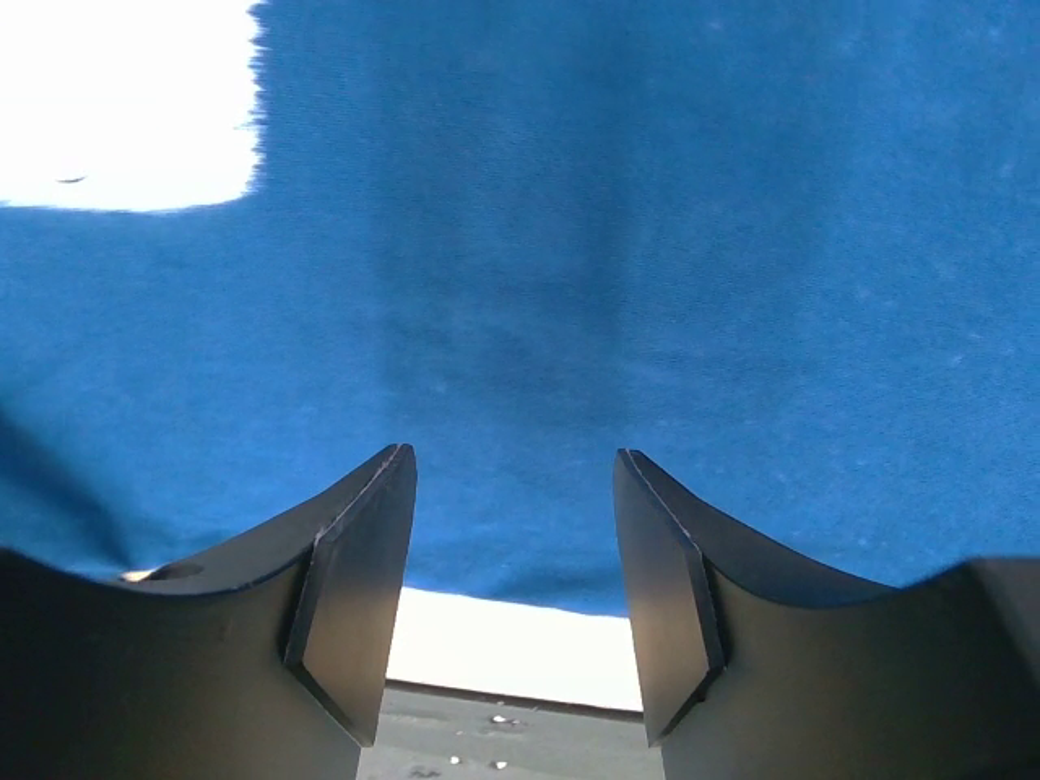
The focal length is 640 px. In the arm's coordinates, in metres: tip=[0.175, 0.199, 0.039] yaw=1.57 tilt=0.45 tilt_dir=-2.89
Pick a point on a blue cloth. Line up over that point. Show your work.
Blue cloth: at (650, 246)
Going straight down, the gripper lands at: (525, 410)
Gap right in the picture ≈ 0.030 m
Gap up in the picture ≈ 0.047 m
Picture right, in the arm's axes = (cos(yaw), sin(yaw)) = (cos(1.57), sin(1.57)) = (0.001, 1.000)
Picture up, in the arm's axes = (-sin(yaw), cos(yaw)) = (-1.000, 0.001)
Move = gap right · picture right + gap up · picture up = 0.030 · (0.001, 1.000) + 0.047 · (-1.000, 0.001) = (-0.047, 0.030) m
Target = tip + move = (0.175, 0.199) + (-0.047, 0.030) = (0.128, 0.229) m
Length of the move = √((-0.047)² + 0.030²) = 0.056 m
Lined up before moving (within 0.02 m)? 0.056 ≥ 0.02, so no
